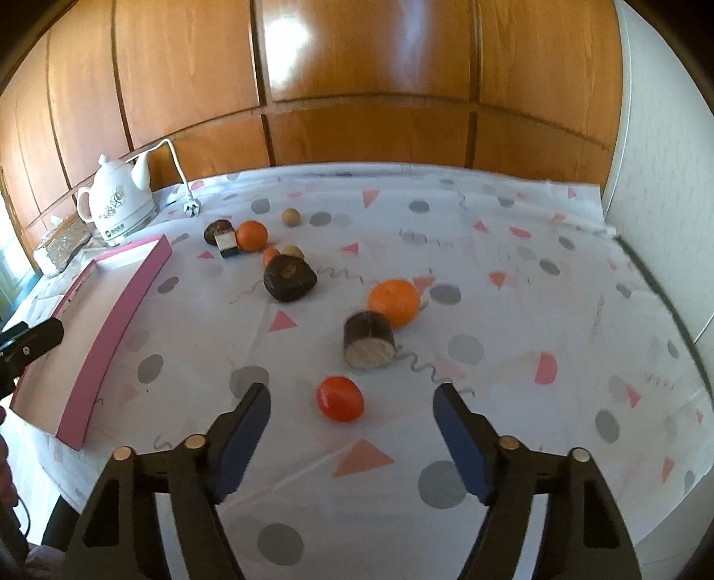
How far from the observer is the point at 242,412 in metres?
0.088

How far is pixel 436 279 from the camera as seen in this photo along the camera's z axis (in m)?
0.262

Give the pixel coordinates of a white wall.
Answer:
(661,156)

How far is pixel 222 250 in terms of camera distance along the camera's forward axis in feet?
0.959

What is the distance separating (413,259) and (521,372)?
0.535 feet

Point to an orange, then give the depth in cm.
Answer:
[395,301], 20.2 cm

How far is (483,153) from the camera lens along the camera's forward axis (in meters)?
0.422

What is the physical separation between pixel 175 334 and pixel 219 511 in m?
0.165

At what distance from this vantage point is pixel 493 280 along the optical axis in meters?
0.259

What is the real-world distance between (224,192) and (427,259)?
42.9 cm

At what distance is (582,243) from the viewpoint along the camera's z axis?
313mm

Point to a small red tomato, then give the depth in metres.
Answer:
(340, 398), 0.155 metres

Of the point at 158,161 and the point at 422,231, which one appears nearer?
the point at 422,231

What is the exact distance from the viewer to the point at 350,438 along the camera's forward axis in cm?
15.6

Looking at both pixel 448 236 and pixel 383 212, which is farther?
pixel 383 212

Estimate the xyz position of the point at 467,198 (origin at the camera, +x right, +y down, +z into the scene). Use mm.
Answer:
(167, -162, 345)

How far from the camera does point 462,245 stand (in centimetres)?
30.6

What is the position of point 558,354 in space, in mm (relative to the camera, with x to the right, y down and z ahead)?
(179, 37, 186)

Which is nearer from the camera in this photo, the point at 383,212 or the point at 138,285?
the point at 138,285

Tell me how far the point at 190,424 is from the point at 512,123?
0.641 m
